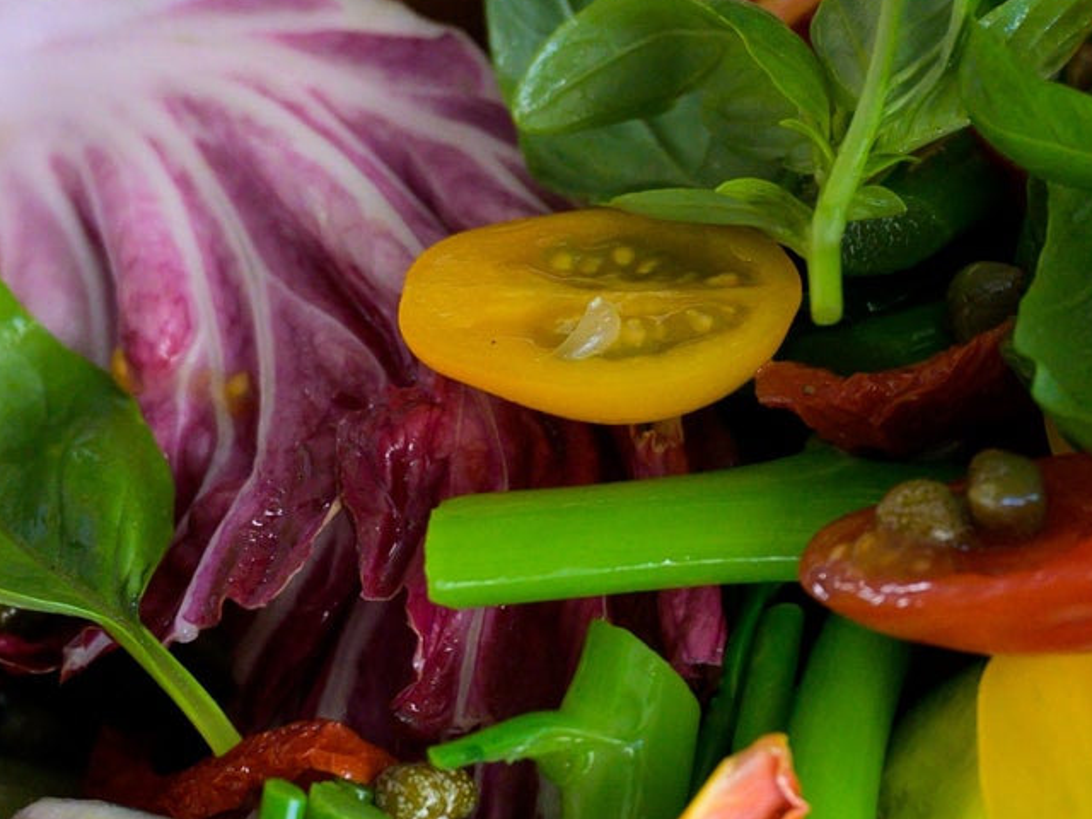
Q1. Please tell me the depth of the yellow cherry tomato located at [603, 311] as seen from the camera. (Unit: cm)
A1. Maybe 28.2cm.

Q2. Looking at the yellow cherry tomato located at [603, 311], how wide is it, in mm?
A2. I'd say 18mm.

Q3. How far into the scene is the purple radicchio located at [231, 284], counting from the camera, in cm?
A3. 32.5cm.

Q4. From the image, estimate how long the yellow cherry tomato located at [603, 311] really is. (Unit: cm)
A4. I'd put the yellow cherry tomato located at [603, 311] at 3.4cm.

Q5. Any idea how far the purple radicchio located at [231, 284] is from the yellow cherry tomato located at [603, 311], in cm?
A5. roughly 5.9cm

